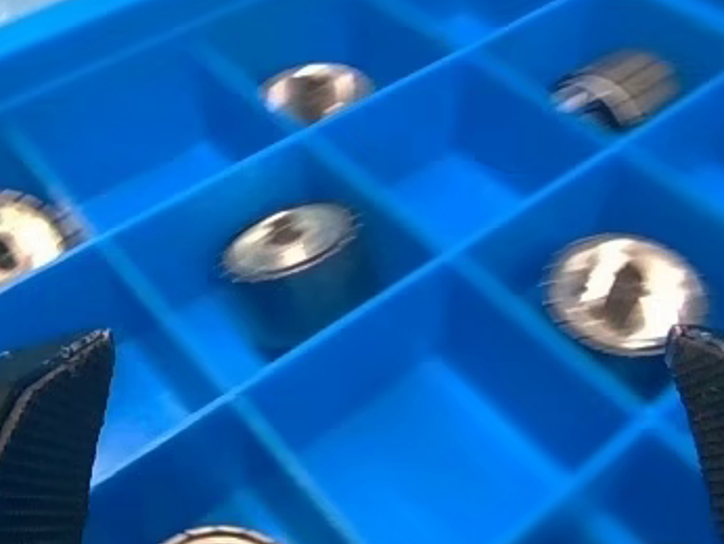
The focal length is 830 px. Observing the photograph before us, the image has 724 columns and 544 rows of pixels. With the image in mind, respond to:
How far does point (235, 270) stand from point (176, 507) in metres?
0.06

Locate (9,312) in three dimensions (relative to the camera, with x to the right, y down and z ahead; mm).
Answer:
(-74, 8, 169)

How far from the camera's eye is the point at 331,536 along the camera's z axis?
0.489 feet

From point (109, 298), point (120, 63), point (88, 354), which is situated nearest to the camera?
point (88, 354)

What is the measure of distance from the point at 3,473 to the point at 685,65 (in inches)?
8.53

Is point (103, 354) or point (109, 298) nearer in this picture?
point (103, 354)

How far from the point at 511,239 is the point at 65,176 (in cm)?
11.7

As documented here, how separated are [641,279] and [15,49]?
155 mm

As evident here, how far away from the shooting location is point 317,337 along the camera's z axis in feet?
0.55

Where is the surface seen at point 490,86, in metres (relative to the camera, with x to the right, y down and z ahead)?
(0.034, -0.050, 0.226)

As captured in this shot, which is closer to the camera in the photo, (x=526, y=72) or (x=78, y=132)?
(x=78, y=132)

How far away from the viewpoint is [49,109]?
0.671ft

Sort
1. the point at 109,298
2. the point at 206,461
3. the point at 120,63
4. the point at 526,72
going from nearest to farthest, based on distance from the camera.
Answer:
the point at 206,461
the point at 109,298
the point at 120,63
the point at 526,72

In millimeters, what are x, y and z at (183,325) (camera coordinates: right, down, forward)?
(-44, 13, 199)

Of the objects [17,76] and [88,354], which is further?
[17,76]

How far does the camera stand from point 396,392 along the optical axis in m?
0.20

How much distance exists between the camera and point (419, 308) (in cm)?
18.4

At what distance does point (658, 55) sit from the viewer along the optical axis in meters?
0.24

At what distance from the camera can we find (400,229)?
193mm

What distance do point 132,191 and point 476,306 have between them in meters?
0.11

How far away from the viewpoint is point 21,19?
0.20 metres

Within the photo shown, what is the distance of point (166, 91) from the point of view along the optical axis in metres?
0.23

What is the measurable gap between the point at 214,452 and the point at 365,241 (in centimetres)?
6.4
